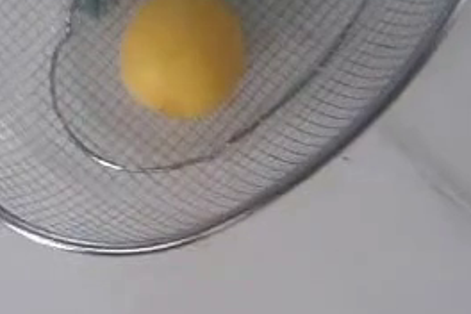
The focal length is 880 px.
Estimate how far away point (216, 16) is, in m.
0.403
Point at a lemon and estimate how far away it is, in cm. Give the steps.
Pixel: (182, 45)
Edge pixels: (128, 25), (240, 81)
Span in pixels = sqrt((240 - 128)**2 + (81 - 25)**2) = 125 px
True span ~ 5.8 cm
Depth = focal length * true span / span in pixels = 880 * 5.8 / 125 = 40.8 cm
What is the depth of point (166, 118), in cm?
44.6
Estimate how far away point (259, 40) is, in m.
0.447
